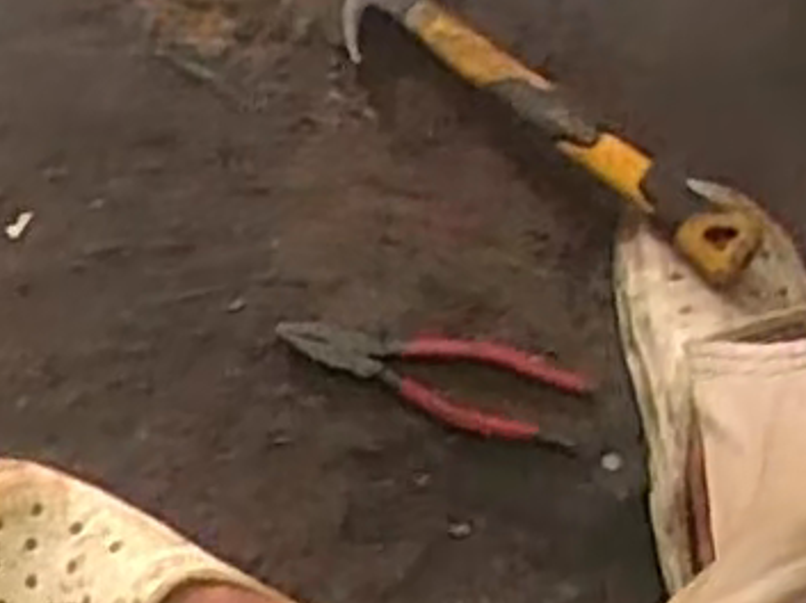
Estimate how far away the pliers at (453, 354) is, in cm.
83.9
